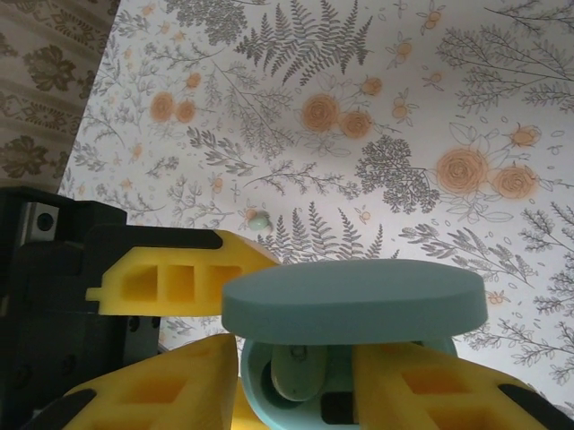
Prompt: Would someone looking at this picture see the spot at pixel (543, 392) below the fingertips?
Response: yes

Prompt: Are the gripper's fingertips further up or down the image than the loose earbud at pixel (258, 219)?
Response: down

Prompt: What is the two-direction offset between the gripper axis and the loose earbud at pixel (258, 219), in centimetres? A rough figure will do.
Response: 3 to the left, 9 down

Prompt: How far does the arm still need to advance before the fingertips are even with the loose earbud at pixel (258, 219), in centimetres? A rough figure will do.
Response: 27

